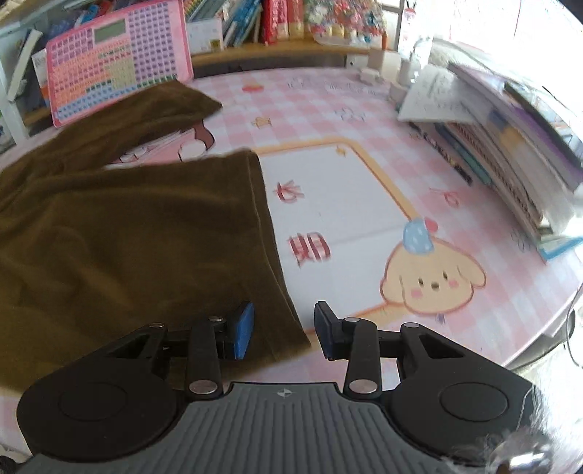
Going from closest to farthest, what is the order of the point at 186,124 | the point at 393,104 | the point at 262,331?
1. the point at 262,331
2. the point at 186,124
3. the point at 393,104

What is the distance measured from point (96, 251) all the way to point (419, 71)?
50.7 centimetres

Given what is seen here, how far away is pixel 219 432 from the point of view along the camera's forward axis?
42mm

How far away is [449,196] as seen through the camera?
0.240m

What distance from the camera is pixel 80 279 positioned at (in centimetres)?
14.7

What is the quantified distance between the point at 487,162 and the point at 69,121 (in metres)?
0.702

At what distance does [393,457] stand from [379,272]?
0.162 m

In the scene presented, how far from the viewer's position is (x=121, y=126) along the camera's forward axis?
29.9 cm

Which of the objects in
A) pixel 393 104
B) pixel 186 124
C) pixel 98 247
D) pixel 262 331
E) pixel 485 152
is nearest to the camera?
pixel 262 331

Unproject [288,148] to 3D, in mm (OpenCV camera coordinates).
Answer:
(7, -101, 281)

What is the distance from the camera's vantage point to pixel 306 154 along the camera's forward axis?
0.897 ft

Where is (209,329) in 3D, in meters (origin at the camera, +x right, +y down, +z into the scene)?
(-0.024, 0.029, 0.086)

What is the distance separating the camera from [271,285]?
14.9cm

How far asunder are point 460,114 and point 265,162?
252 mm

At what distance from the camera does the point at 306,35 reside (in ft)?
1.771

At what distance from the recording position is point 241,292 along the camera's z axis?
0.148 metres

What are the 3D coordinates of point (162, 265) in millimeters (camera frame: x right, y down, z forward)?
(-81, 15, 172)

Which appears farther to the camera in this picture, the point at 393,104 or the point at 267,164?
the point at 393,104

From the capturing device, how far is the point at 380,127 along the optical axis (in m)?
0.320

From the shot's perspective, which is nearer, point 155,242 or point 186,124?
point 155,242

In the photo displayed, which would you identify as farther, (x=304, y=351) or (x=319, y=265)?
(x=319, y=265)

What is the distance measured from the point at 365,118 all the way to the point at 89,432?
399 millimetres

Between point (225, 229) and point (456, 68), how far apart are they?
0.331m
